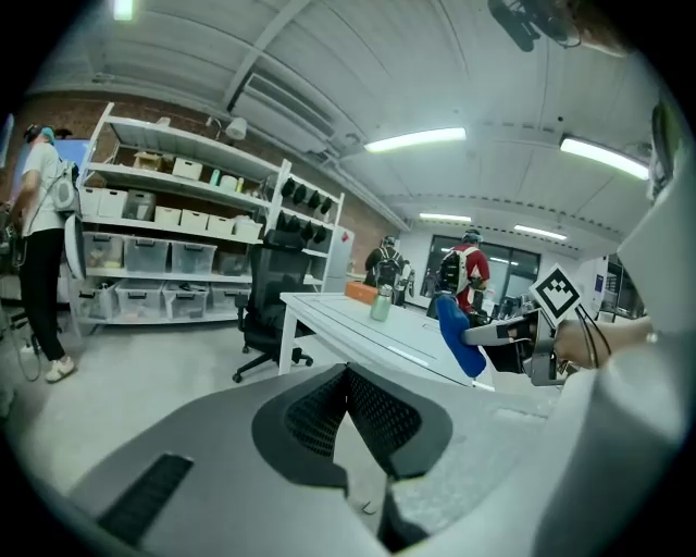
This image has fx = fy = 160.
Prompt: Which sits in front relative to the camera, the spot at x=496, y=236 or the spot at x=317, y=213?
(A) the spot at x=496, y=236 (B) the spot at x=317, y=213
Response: B

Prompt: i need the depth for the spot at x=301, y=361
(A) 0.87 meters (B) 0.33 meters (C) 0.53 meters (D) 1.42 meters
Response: D

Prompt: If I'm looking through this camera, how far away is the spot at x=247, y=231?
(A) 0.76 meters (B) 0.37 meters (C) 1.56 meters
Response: C

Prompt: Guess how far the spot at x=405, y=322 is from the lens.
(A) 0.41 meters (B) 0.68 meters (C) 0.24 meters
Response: B

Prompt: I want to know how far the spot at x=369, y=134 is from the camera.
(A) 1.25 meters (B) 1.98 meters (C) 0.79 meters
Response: B

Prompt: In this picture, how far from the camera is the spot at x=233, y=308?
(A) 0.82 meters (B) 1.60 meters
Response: B

